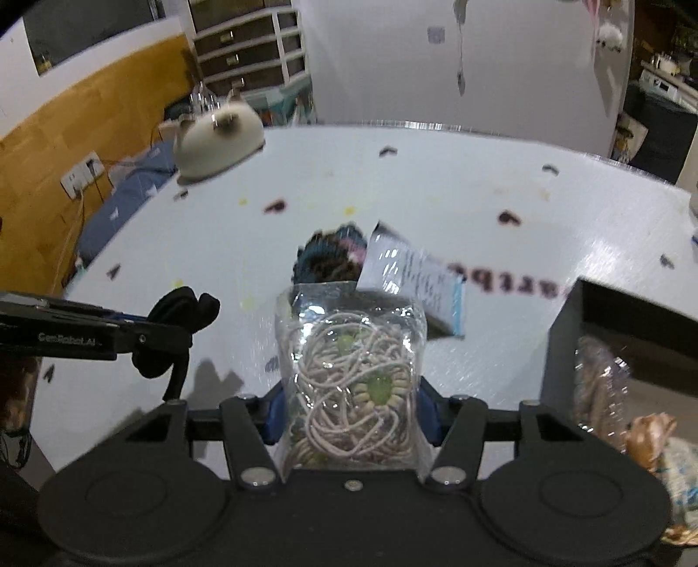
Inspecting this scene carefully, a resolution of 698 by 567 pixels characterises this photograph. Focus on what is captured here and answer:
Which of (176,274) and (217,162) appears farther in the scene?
(217,162)

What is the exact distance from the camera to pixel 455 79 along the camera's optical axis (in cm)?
86.6

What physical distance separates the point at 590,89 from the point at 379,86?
0.756m

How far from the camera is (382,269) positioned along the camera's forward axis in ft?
0.816

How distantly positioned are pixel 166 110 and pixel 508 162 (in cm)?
123.9

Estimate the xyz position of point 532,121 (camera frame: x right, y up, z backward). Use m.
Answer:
(0.606, 0.624, -0.872)

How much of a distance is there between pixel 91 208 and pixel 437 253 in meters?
1.121

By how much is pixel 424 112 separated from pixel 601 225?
2.961 feet

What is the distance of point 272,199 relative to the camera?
16.44 inches

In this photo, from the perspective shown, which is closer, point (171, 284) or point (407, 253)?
point (407, 253)

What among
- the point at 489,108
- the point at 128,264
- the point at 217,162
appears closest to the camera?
the point at 128,264

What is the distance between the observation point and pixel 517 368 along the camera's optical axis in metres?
0.230

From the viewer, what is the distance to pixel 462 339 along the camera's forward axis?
9.97 inches

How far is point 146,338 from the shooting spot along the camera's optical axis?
6.13 inches

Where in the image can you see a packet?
[415, 279]

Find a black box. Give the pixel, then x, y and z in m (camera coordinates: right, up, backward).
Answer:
[567,332], at (0.146, -0.020, -0.189)

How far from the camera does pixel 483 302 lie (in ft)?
0.897

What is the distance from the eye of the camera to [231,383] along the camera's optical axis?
254 millimetres

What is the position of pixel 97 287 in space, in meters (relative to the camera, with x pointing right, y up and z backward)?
(-0.385, 0.023, -0.367)
